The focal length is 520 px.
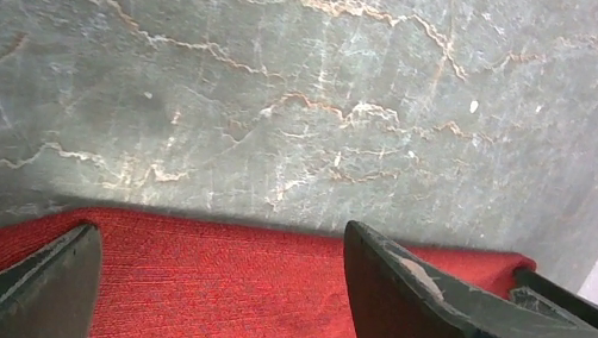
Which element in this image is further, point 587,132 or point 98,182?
point 587,132

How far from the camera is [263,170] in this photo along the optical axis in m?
0.190

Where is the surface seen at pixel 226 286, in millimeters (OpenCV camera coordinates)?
(-28, 46, 198)

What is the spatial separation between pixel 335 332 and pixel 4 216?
0.193m

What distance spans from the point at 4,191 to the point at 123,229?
3.9cm

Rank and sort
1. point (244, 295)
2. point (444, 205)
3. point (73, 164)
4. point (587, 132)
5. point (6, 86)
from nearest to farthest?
point (6, 86), point (73, 164), point (244, 295), point (444, 205), point (587, 132)

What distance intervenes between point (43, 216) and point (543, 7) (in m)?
0.290

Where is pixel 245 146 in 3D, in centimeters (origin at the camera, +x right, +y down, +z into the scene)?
(-1.9, -0.8, 17.8)

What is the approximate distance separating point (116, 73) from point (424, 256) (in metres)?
0.245

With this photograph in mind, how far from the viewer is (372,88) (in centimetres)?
21.9

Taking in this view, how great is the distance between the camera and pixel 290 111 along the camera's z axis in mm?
188

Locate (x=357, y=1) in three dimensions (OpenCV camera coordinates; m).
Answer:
(0.021, -0.060, 0.191)

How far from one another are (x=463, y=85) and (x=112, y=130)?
0.642 ft

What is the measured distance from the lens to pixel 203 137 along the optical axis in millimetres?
162

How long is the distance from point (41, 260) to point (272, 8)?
0.102m

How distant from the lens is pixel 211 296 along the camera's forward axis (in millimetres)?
193

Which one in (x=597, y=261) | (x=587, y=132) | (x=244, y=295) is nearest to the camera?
(x=244, y=295)

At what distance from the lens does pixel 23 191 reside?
124mm

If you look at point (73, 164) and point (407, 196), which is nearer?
point (73, 164)

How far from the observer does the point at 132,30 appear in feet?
0.426

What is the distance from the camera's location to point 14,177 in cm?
12.1

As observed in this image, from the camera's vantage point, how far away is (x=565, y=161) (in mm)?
470

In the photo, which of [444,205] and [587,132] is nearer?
[444,205]
